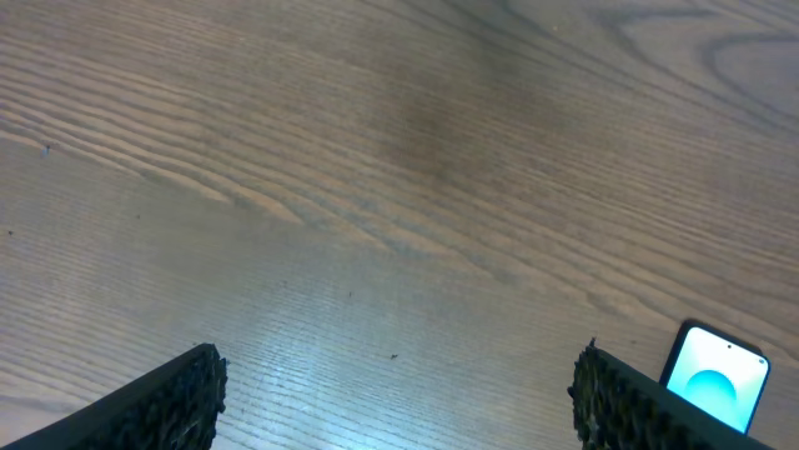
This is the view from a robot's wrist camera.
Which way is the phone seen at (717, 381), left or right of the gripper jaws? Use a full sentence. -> Aligning the TCP with the phone seen at (717, 381) requires a shift to the right.
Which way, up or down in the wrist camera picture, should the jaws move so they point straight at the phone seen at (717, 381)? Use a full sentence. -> To point right at the phone seen at (717, 381), the image-frame shift for the gripper is down.
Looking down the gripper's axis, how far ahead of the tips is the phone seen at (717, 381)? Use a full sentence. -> The remaining forward travel before the fingers are even with the phone seen at (717, 381) is 6.5 in.
